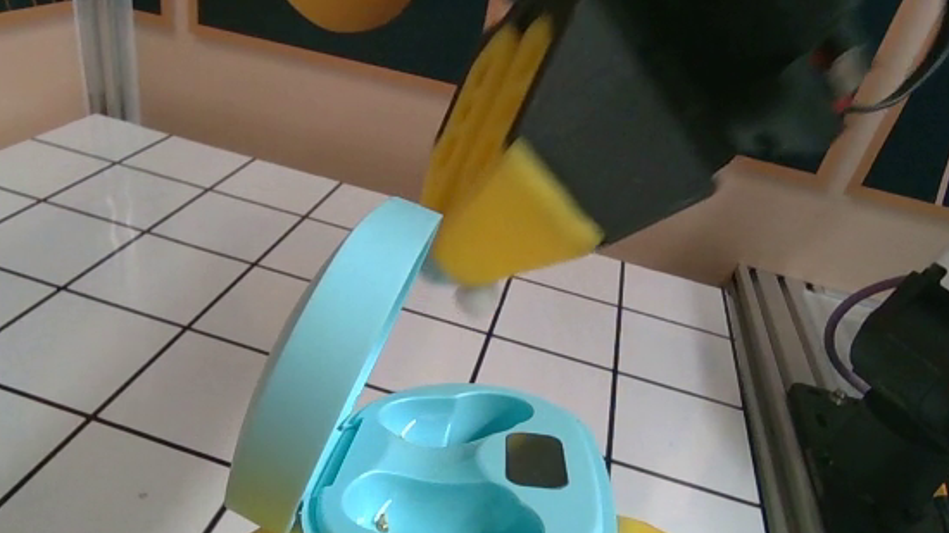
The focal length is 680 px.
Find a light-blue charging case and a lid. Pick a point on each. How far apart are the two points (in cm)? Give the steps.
Light-blue charging case: pixel (456, 507), depth ≈ 8.5 cm
Lid: pixel (323, 357), depth ≈ 7.7 cm
Offset across the image ≈ 2.5 cm
Depth offset = 8.5 − 7.7 = 0.8 cm
Total distance = √(offset across the image² + depth offset²) = √(2.5² + 0.8²) = 2.6 cm
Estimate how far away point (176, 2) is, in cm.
72.8
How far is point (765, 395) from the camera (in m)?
0.53
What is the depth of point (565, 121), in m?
0.15
